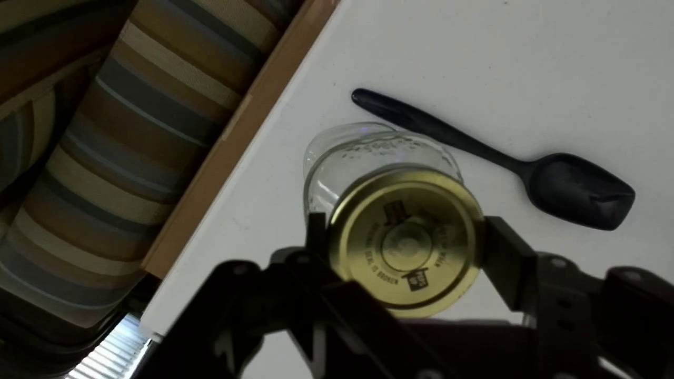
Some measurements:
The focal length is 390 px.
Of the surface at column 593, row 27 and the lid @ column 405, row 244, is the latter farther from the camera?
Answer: no
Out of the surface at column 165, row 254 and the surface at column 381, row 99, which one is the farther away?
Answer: My answer is the surface at column 165, row 254.
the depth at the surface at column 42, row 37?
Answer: The surface at column 42, row 37 sits about 35.2 cm away.
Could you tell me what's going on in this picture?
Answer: A dark gripper is holding a gold lid over a clear glass jar on a white tabletop, with a black spoon lying nearby and striped cushions off to the side.
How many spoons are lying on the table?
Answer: There is one spoon on the table.
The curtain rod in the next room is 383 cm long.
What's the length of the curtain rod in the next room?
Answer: 383 cm
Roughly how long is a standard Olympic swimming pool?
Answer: About 50 metres
